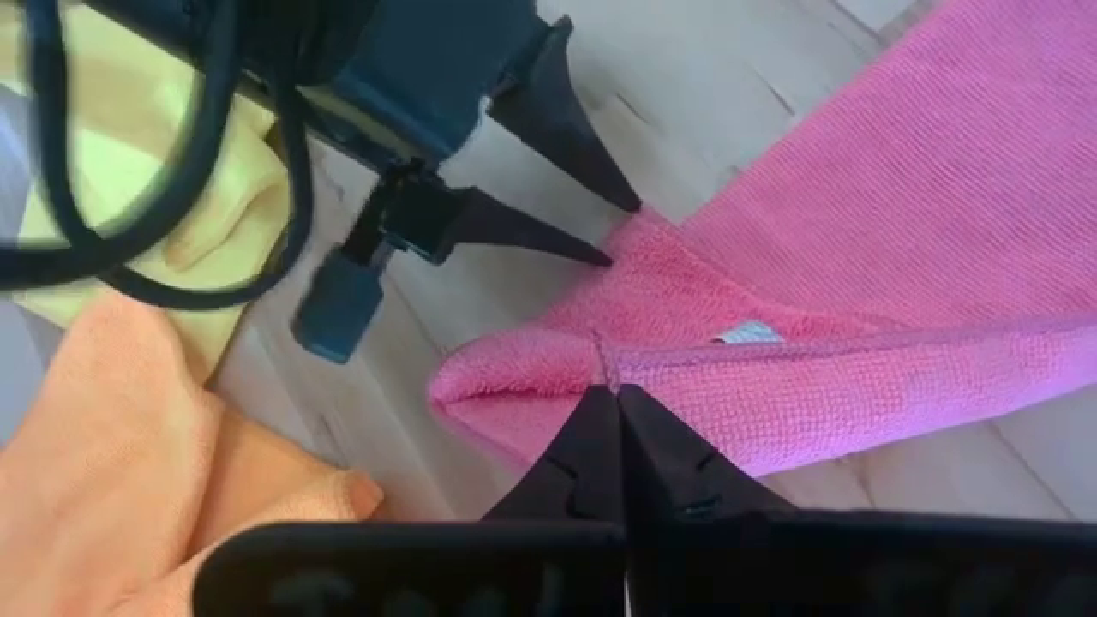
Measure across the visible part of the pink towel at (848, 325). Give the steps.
Real size ≈ 11.5 cm
Endpoints: (745, 174), (922, 433)
Size in pixels = √((922 - 745)² + (433 - 174)²) = 314 px
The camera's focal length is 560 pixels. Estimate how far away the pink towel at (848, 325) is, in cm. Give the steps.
Depth = focal length · real size / size in pixels = 560 · 11.5 / 314 = 20.5 cm
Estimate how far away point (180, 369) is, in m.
0.273
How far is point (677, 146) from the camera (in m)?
0.243
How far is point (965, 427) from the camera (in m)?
0.194
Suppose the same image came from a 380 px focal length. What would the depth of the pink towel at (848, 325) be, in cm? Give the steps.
Depth = focal length · real size / size in pixels = 380 · 11.5 / 314 = 13.9 cm
